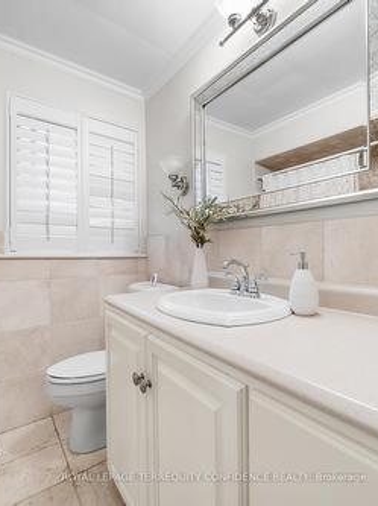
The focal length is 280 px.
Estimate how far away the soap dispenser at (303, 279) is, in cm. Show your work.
Opposite edges: (302, 251), (304, 316)
Physical size ~ 18.8 cm
Size in pixels = sqrt((304 - 302)**2 + (316 - 251)**2) = 65 px
Distance = focal length * physical size / size in pixels = 280 * 18.8 / 65 = 81.0 cm
